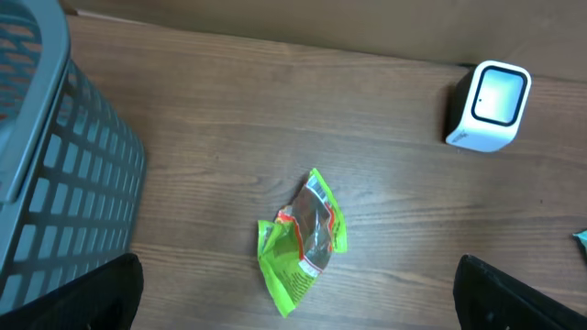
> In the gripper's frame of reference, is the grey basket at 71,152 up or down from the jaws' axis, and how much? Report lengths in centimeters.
In the gripper's own frame, the vertical correction needed to align with the grey basket at 71,152 is 3.7 cm down.
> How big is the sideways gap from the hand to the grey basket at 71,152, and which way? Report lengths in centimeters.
Probably 20.7 cm to the left.
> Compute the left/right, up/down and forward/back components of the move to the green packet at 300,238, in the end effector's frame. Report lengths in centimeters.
It's 0.7 cm to the right, 19.4 cm down and 24.9 cm forward.
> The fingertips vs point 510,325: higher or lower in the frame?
The fingertips are higher in the frame.
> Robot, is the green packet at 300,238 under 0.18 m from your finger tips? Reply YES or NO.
NO.
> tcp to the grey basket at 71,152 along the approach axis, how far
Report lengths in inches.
Around 7.1 in forward.
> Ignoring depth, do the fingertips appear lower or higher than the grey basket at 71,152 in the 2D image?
The fingertips are lower in the 2D image.
